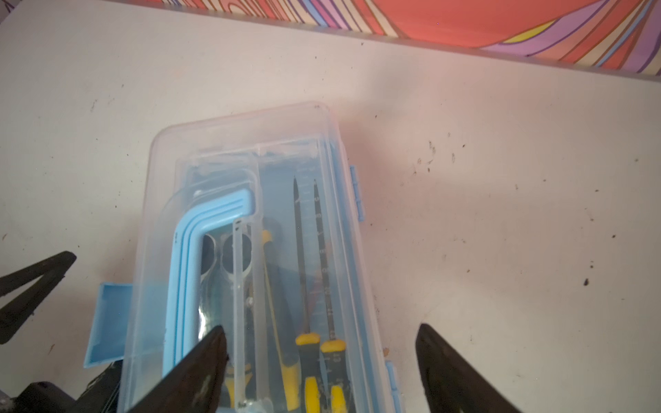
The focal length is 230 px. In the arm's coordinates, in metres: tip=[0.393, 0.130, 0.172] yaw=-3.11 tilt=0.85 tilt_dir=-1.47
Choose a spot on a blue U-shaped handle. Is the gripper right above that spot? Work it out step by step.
Blue U-shaped handle: pixel (193, 250)
Going straight down, the gripper lands at: (327, 316)
Offset right in the picture ≈ -0.078 m
Offset up in the picture ≈ 0.041 m
Picture right, in the arm's axes = (cos(yaw), sin(yaw)) = (cos(-3.11), sin(-3.11)) = (-1.000, -0.032)
Picture up, in the arm's axes = (-sin(yaw), cos(yaw)) = (0.032, -1.000)
Move = offset right × picture right + offset up × picture up = -0.078 × (-1.000, -0.032) + 0.041 × (0.032, -1.000) = (0.079, -0.039) m
Target = tip + move = (0.393, 0.130) + (0.079, -0.039) = (0.472, 0.091) m
Length of the move = √(0.079² + (-0.039)²) = 0.088 m
Lined up (within 0.02 m)? 0.088 ≥ 0.02, so no
